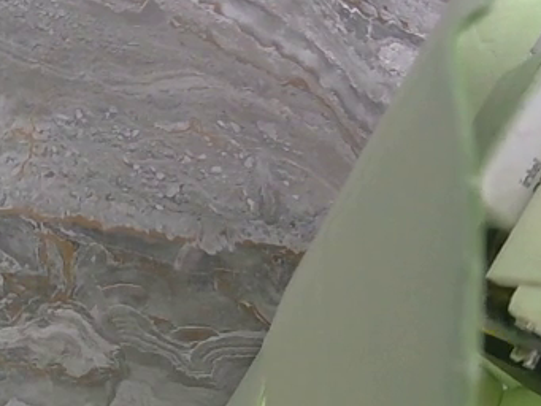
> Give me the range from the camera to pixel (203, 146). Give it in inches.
It's about 10.0 in away.
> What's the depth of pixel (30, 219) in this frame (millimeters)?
Roughly 207 mm.
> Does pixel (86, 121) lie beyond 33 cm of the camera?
no
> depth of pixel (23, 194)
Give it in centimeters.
Depth: 21.0 cm.
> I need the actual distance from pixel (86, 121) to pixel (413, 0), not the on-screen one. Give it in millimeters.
About 214 mm, straight-line.
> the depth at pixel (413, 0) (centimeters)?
Roughly 36.3 cm from the viewpoint.
